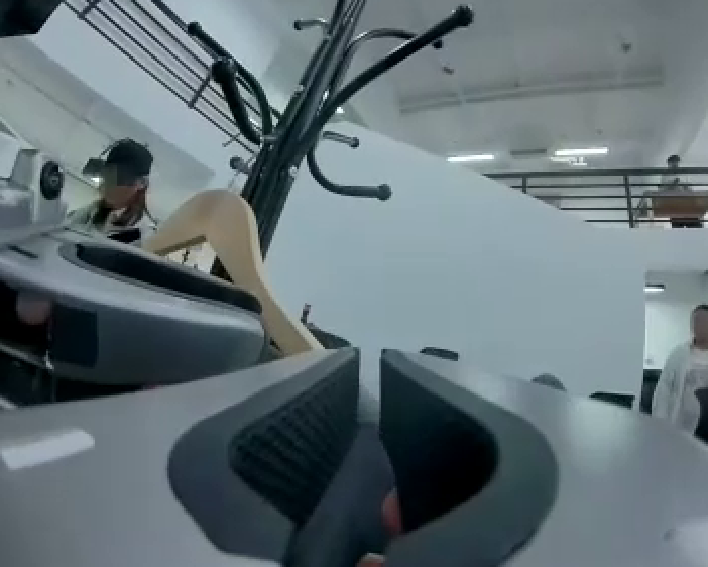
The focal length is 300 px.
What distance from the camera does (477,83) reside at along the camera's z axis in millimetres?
4775

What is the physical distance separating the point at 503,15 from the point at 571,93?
79.63 inches

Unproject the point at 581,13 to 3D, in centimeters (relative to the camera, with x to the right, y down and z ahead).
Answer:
(345.6, -383.1, 261.8)

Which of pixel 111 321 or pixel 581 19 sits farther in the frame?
pixel 581 19

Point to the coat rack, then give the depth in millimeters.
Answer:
(305, 126), 327 millimeters

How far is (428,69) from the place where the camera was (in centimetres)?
472.2

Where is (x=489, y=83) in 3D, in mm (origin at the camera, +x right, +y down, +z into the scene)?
(2657, -3794, 4704)

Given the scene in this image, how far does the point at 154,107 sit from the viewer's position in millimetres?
3043

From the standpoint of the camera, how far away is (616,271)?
6.663ft

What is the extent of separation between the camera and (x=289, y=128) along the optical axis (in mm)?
321

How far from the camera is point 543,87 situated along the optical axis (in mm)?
4254

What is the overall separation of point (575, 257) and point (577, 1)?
4060 mm

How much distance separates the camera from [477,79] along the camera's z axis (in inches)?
184.63

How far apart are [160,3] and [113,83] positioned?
121.7 cm

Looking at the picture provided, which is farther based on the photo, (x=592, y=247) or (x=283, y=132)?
(x=592, y=247)

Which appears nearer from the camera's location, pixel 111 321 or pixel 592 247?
pixel 111 321

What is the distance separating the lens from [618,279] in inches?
78.98

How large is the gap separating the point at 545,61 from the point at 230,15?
17.579 ft
